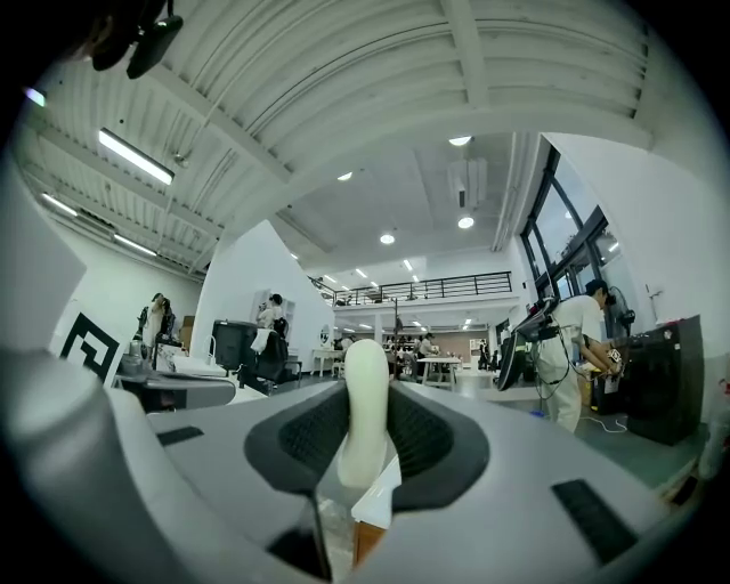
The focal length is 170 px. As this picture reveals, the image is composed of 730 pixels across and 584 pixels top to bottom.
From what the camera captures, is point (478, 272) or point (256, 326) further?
point (478, 272)

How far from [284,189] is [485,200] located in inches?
220.76

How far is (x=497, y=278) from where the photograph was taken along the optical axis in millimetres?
5517

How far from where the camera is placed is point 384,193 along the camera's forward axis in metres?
5.03

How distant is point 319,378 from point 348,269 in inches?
209.15

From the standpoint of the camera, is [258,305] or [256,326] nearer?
[256,326]

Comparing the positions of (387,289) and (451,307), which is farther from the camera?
(387,289)

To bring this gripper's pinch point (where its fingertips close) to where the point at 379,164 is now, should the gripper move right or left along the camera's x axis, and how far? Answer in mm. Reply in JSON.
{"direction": "right", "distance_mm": 325}

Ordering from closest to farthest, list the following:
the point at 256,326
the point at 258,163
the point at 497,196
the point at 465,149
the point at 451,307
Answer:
the point at 258,163 → the point at 256,326 → the point at 465,149 → the point at 497,196 → the point at 451,307

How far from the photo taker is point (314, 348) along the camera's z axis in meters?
4.73

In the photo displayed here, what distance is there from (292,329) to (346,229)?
4.61 meters

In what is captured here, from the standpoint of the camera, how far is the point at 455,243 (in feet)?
20.31

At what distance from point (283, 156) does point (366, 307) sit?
20.127ft

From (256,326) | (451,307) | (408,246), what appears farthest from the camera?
(408,246)

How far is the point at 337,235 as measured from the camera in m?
7.25

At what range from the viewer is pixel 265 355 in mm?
1913

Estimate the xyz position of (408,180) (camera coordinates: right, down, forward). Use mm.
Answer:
(1213, -3369, 4486)

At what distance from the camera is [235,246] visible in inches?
96.38

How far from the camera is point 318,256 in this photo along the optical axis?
28.914 feet

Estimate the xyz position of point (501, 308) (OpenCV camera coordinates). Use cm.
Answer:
(485.1, 50.3, 535.4)

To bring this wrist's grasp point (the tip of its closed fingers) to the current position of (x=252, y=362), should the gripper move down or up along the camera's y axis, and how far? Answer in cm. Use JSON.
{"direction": "down", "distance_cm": 84.2}

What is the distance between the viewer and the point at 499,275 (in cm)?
552.3

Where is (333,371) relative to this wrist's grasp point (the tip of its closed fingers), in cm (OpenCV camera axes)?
(-99.6, 219.6, 466.1)

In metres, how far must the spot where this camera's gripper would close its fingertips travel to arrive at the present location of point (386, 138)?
1.65

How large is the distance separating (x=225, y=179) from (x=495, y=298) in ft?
24.11

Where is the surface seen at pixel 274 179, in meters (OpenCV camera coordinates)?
(-1.024, -1.262, 1.548)

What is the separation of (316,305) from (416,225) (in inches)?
182.09
